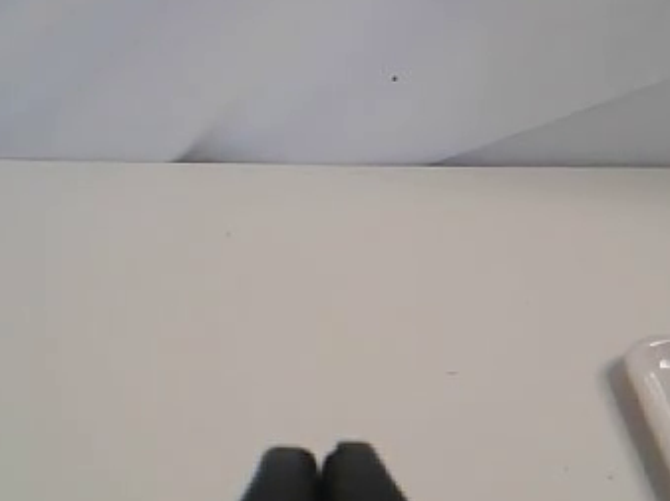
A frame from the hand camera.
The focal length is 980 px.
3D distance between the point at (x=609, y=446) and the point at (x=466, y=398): 7.1 cm.
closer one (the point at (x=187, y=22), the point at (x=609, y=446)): The point at (x=609, y=446).
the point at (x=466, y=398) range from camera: 48.5 cm.
